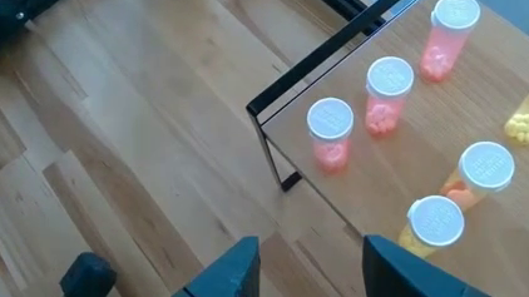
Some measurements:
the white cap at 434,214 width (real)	2.7 cm
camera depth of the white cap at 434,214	20.9 cm
